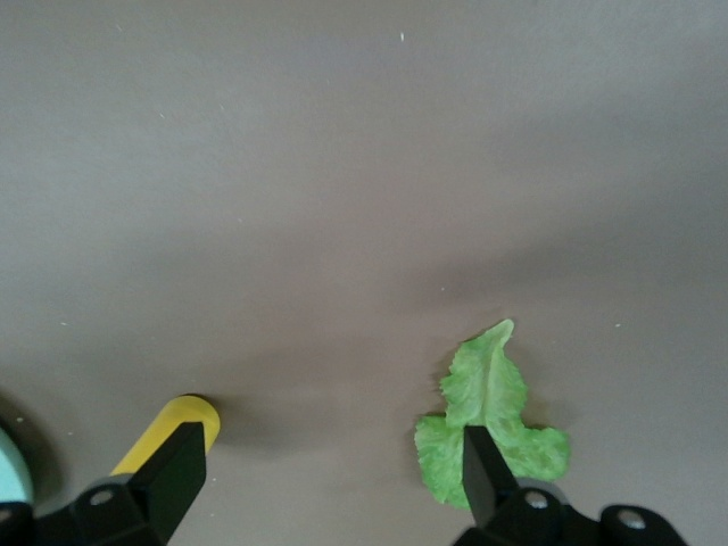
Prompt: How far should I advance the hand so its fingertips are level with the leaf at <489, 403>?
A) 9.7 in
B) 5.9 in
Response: B)

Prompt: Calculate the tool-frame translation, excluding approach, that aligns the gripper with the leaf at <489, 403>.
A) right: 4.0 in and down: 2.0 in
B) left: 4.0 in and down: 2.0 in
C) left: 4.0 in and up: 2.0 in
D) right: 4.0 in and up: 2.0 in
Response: A)

